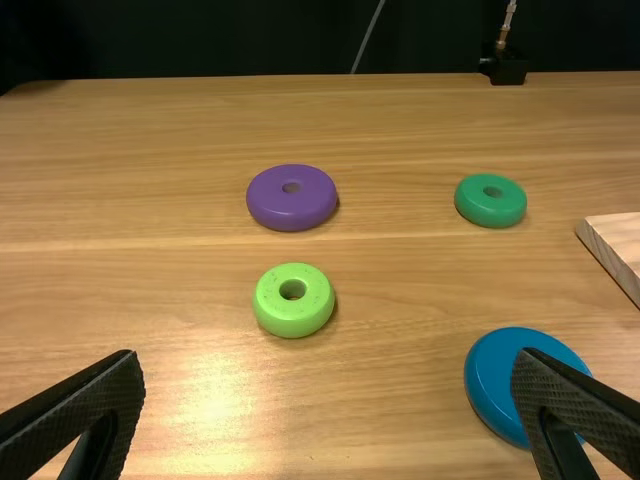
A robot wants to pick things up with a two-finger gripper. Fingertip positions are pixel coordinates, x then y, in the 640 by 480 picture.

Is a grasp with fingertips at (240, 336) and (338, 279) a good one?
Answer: Yes

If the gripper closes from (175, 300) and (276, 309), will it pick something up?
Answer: No

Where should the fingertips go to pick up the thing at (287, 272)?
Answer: [[238, 311], [348, 301]]

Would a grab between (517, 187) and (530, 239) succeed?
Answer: No

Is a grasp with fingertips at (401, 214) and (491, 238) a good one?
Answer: No

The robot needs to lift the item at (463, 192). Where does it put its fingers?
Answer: [[442, 193], [536, 220]]

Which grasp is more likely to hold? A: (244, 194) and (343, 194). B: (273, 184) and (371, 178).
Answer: A

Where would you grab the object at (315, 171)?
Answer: [[240, 205], [344, 198]]

